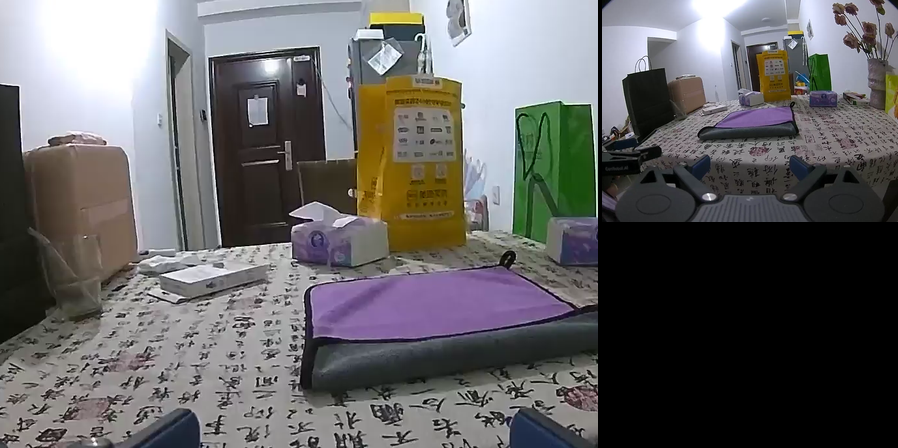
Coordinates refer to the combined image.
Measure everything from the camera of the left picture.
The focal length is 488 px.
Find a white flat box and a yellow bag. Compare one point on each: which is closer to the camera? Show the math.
White flat box: at (215, 275), depth: about 65.9 cm
Yellow bag: at (413, 158), depth: about 80.2 cm
Comparison: 65.9 < 80.2
Closer to the camera: white flat box
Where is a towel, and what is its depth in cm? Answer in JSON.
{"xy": [443, 309], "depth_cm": 52.0}
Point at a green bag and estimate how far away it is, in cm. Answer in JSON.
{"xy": [554, 171], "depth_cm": 83.0}
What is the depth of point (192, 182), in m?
4.29
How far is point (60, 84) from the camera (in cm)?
258.9
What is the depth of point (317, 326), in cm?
48.3
